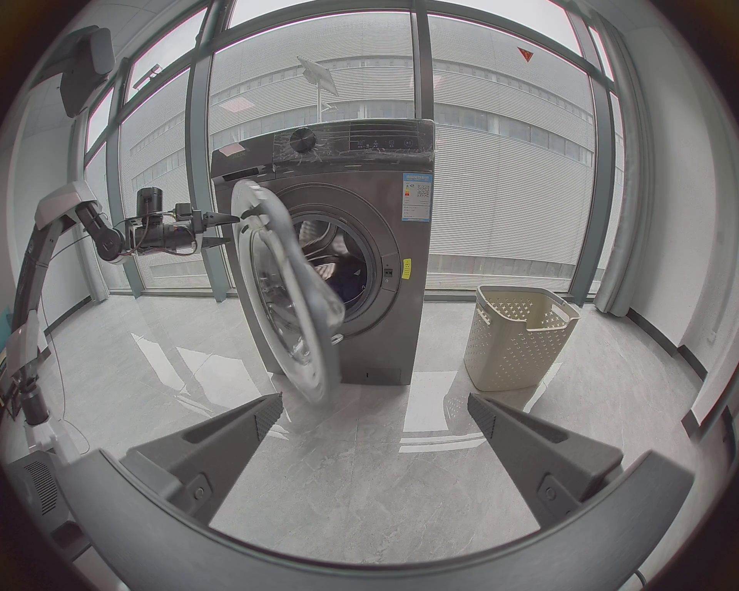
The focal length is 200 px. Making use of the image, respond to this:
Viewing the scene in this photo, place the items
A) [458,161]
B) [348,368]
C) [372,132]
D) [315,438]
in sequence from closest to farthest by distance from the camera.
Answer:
[372,132] < [315,438] < [348,368] < [458,161]

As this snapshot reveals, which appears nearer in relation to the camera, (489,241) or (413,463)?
(413,463)

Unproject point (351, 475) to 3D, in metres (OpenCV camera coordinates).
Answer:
(-0.054, 0.512, 0.439)

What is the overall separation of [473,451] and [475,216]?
1197 millimetres

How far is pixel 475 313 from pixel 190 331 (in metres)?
1.59

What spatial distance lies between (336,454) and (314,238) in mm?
634

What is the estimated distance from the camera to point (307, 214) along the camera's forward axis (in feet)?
1.52

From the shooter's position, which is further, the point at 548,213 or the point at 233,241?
the point at 548,213

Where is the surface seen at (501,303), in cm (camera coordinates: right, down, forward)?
(55.0, 4.2, 74.9)

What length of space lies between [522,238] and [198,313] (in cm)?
236.3

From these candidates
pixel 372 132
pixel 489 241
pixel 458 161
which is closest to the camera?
pixel 372 132

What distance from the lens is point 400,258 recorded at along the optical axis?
0.49 metres

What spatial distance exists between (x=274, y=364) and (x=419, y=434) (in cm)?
59.4

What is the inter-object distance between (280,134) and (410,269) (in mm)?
468

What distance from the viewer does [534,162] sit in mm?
879

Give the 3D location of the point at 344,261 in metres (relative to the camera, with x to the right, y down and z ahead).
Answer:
(-0.073, -0.090, 0.547)

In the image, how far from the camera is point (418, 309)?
21.94 inches

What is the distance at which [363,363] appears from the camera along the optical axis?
0.67 meters

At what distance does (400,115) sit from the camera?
2.948ft

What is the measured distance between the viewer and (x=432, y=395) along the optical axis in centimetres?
68.4

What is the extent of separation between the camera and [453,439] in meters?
0.52

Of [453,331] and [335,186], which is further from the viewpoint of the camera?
[453,331]

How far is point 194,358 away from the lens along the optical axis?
80.5 centimetres
